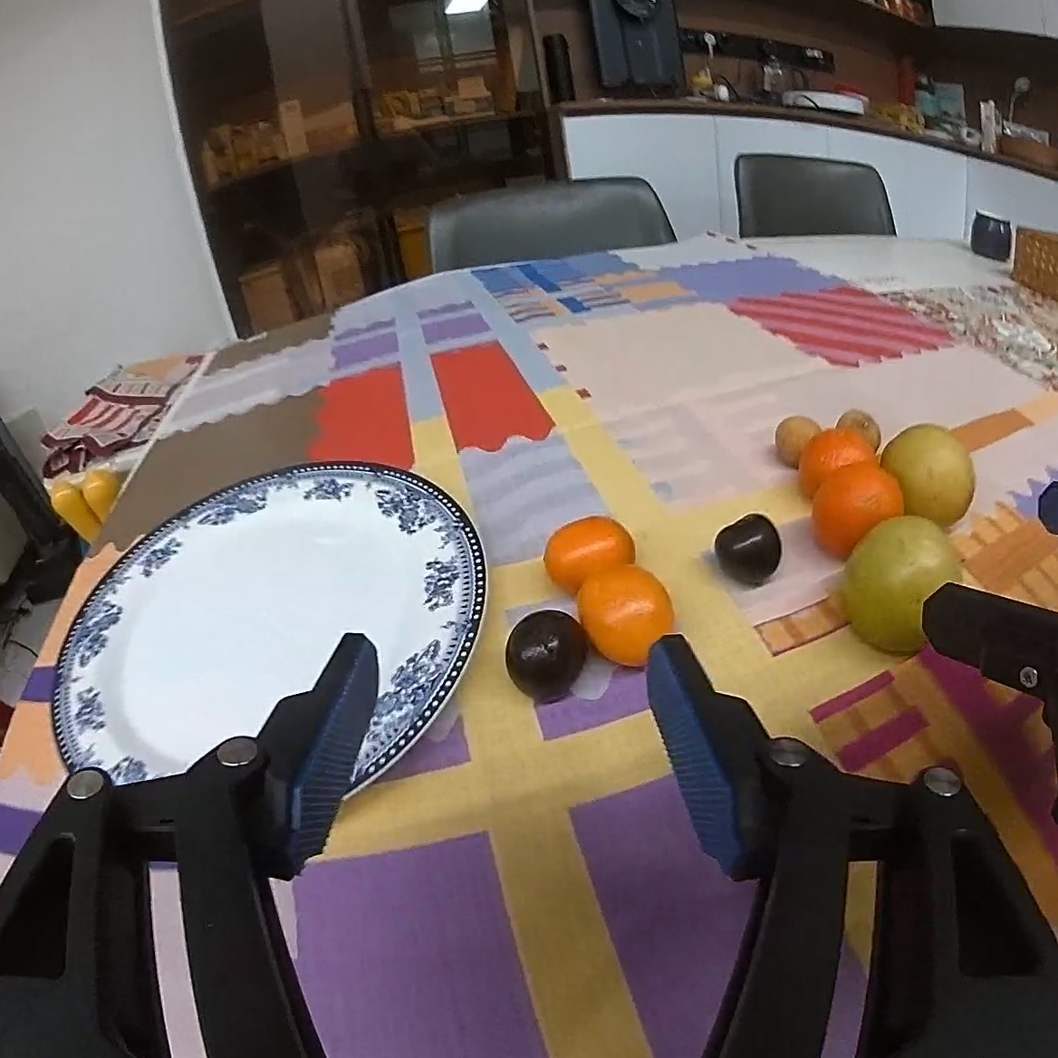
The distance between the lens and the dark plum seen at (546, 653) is 18 centimetres.
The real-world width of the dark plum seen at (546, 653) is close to 3 centimetres.
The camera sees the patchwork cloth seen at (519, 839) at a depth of 14 centimetres.
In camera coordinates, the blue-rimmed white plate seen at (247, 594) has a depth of 24 centimetres.
